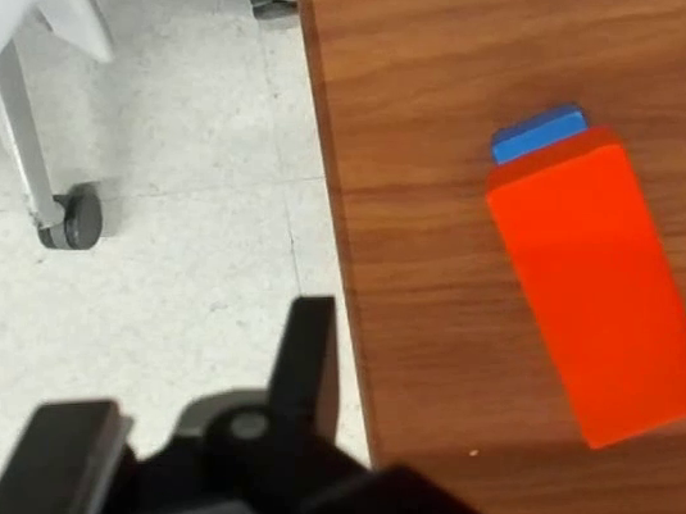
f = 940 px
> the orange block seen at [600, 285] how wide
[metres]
0.028 metres
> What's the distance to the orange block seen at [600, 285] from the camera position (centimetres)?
18.4 centimetres
